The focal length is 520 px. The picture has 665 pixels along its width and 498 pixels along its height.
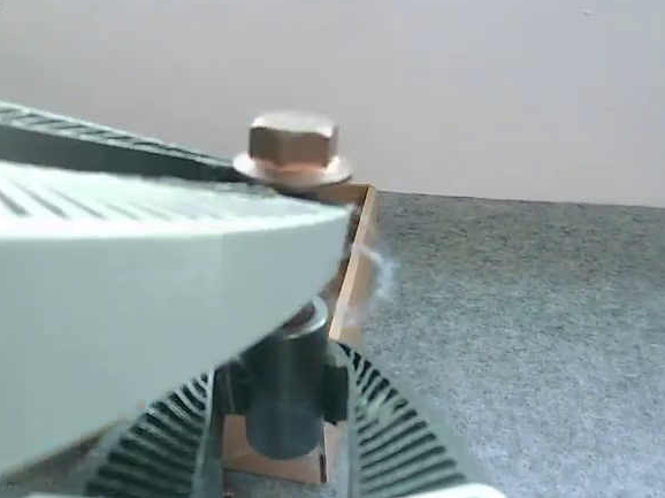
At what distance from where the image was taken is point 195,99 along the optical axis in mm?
465

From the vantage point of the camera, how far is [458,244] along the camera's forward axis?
0.41m

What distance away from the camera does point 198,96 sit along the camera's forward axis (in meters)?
0.46

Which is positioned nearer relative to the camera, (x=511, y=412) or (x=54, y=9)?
(x=511, y=412)

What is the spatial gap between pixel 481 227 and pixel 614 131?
12.6 cm

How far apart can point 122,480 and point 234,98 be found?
41.4cm

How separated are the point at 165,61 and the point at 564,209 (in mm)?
365

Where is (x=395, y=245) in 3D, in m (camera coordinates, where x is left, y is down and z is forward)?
(-0.051, -0.003, 0.419)

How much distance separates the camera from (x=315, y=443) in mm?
120

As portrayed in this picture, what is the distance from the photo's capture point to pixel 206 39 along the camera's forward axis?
0.43m

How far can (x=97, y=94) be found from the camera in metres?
0.48

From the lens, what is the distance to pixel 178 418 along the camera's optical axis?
9.5 cm

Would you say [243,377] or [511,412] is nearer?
[243,377]

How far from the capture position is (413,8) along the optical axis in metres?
0.38

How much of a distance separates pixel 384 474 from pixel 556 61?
38.2 centimetres

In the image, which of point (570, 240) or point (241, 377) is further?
point (570, 240)

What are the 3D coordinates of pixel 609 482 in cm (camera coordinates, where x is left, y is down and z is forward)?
(-13.9, 11.8, 25.8)

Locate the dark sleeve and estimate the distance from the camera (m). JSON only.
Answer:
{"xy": [283, 407], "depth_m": 0.110}
